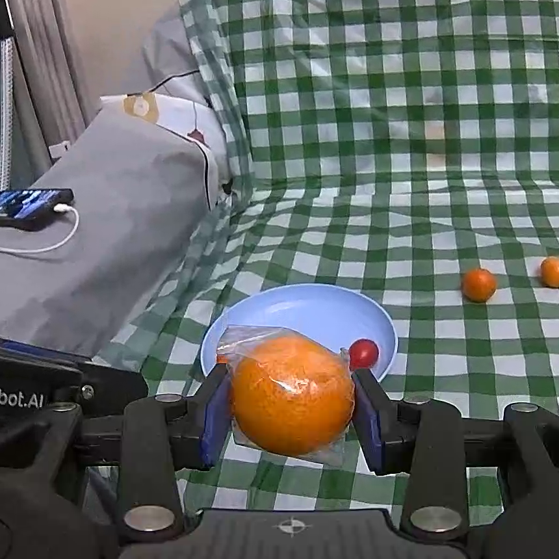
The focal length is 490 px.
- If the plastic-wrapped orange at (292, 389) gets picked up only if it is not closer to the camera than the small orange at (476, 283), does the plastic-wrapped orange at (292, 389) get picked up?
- No
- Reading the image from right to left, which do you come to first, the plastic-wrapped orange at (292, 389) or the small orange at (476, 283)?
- The small orange
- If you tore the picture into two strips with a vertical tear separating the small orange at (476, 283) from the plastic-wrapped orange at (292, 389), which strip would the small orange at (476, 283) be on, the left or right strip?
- Right
